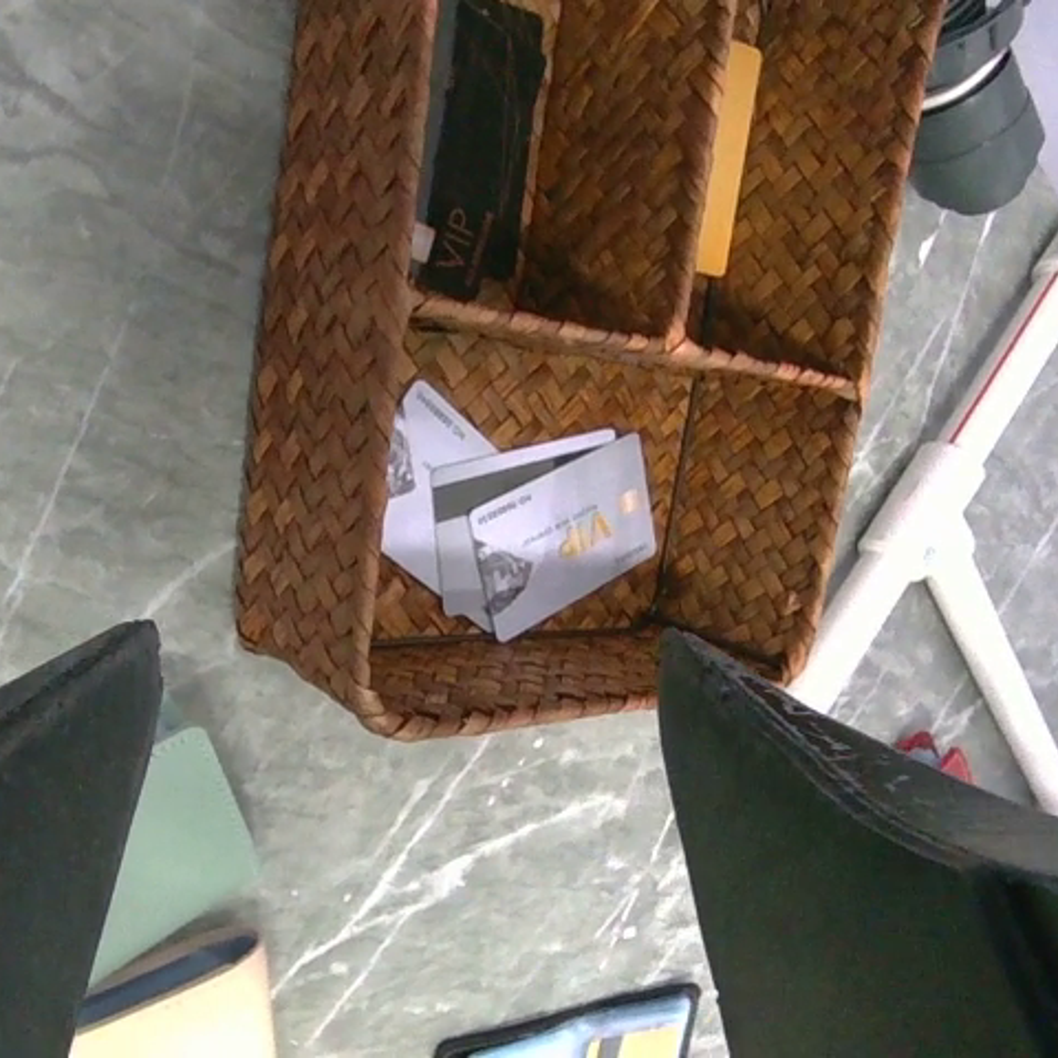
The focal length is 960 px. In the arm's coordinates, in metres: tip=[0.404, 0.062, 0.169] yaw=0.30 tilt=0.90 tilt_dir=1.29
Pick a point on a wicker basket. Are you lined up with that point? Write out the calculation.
Wicker basket: pixel (340, 441)
Spot straight below the gripper: (126, 515)
Gap right in the picture ≈ 0.038 m
Gap up in the picture ≈ 0.024 m
Picture right, in the arm's axes = (cos(yaw), sin(yaw)) = (cos(0.30), sin(0.30)) = (0.955, 0.296)
Picture up, in the arm's axes = (-sin(yaw), cos(yaw)) = (-0.296, 0.955)
Move = gap right · picture right + gap up · picture up = 0.038 · (0.955, 0.296) + 0.024 · (-0.296, 0.955) = (0.029, 0.034) m
Target = tip + move = (0.404, 0.062) + (0.029, 0.034) = (0.433, 0.096) m
Distance to move = √(0.029² + 0.034²) = 0.045 m
Lined up (within 0.02 m)? 0.045 ≥ 0.02, so no
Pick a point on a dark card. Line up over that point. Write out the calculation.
Dark card: pixel (486, 142)
Spot straight below the gripper: (126, 515)
Gap right in the picture ≈ 0.118 m
Gap up in the picture ≈ 0.115 m
Picture right, in the arm's axes = (cos(yaw), sin(yaw)) = (cos(0.30), sin(0.30)) = (0.955, 0.296)
Picture up, in the arm's axes = (-sin(yaw), cos(yaw)) = (-0.296, 0.955)
Move = gap right · picture right + gap up · picture up = 0.118 · (0.955, 0.296) + 0.115 · (-0.296, 0.955) = (0.079, 0.145) m
Target = tip + move = (0.404, 0.062) + (0.079, 0.145) = (0.483, 0.207) m
Distance to move = √(0.079² + 0.145²) = 0.165 m
Lined up before moving (within 0.02 m)? 0.165 ≥ 0.02, so no
